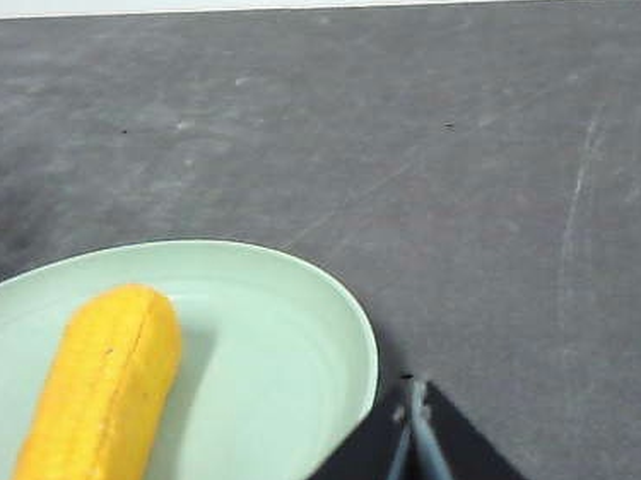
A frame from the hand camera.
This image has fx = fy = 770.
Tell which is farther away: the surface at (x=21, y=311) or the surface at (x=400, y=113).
The surface at (x=400, y=113) is more distant.
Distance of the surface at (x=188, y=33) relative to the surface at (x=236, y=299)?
~45.6 cm
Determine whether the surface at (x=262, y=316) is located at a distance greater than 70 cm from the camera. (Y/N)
N
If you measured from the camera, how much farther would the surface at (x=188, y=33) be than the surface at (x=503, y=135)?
25.8 cm behind.
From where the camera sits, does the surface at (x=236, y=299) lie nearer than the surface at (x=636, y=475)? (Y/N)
N
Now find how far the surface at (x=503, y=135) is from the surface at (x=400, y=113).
They're about 8.1 cm apart.
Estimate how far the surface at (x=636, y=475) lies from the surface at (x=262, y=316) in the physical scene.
approx 16.9 cm
